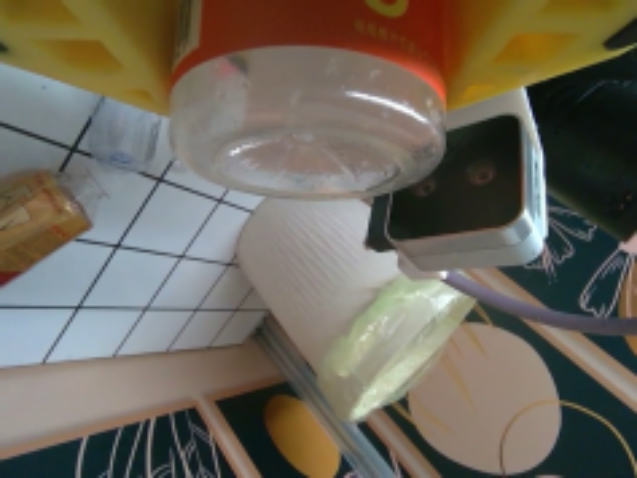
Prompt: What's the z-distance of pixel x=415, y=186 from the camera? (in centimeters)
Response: 13.2 cm.

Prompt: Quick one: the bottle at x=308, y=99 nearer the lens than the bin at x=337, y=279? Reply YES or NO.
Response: YES.

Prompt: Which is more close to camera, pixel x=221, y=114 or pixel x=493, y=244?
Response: Pixel x=221, y=114.

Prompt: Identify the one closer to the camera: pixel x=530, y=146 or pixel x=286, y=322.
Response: Pixel x=530, y=146.

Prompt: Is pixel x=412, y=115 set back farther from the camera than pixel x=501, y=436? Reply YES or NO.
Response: NO.

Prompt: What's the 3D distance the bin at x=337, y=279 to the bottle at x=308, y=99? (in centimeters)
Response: 44.1 cm.

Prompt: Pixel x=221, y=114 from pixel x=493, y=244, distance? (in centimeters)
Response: 8.3 cm.

